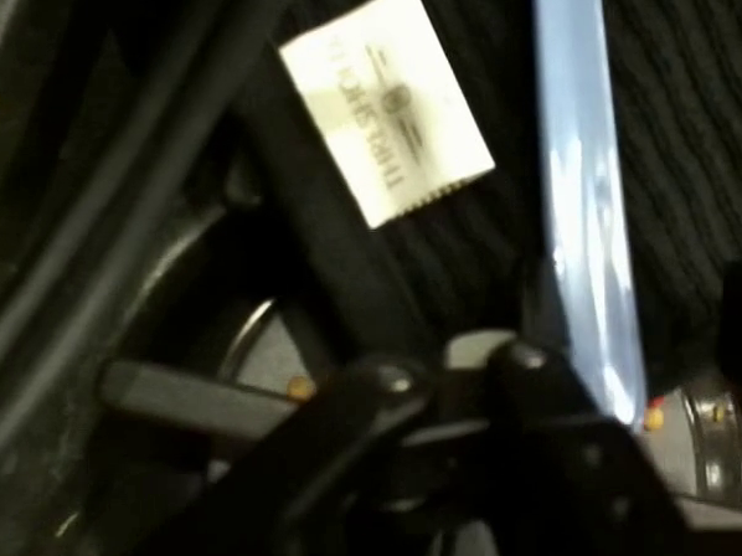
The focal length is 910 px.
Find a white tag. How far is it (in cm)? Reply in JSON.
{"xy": [366, 62], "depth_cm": 17.9}
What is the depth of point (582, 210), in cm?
17.7
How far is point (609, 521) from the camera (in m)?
0.087
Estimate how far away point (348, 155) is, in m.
0.178
